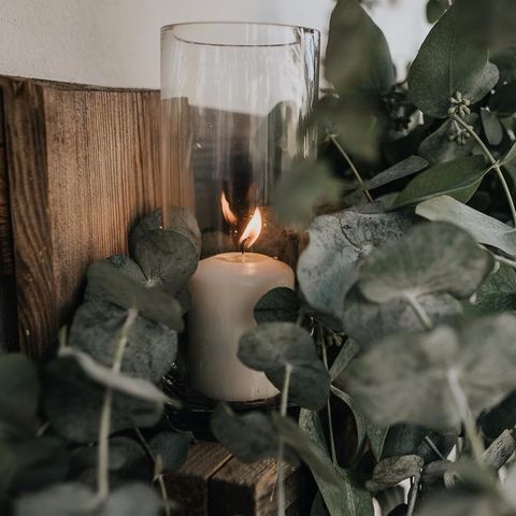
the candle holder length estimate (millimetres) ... 245
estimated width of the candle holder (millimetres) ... 97
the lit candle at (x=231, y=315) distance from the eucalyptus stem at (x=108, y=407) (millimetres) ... 184
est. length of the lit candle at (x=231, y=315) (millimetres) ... 123
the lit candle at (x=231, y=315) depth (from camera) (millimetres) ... 716
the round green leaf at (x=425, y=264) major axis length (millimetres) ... 66
